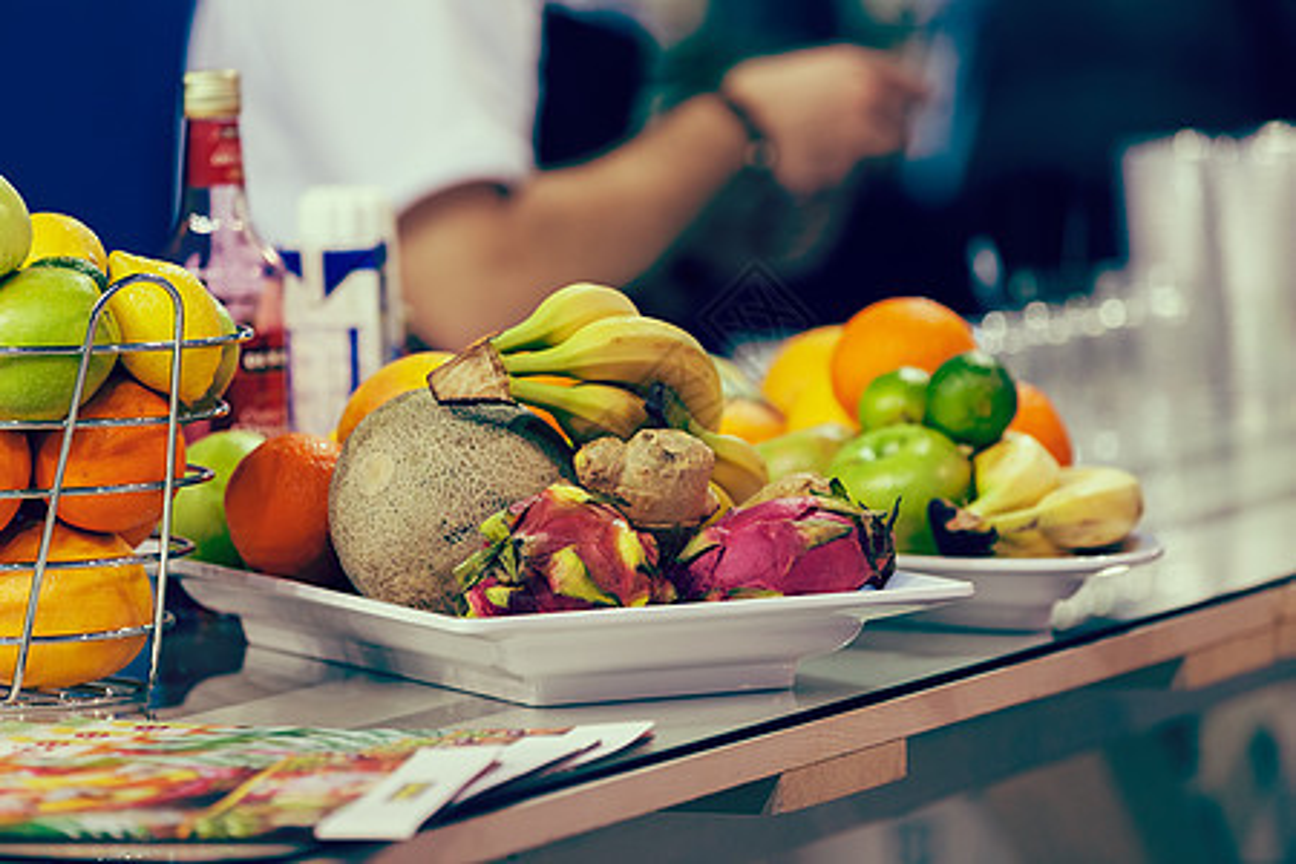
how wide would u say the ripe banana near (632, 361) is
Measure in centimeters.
3.8 cm or so.
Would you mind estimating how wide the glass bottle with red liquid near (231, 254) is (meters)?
Probably around 0.069 m.
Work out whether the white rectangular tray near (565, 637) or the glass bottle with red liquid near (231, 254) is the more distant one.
The glass bottle with red liquid, I'd say.
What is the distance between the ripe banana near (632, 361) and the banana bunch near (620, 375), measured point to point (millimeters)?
It's about 11 mm.
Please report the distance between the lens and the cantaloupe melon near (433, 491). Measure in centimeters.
Roughly 144.0 cm from the viewpoint.
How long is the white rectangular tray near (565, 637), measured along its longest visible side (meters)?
0.401 m, roughly.
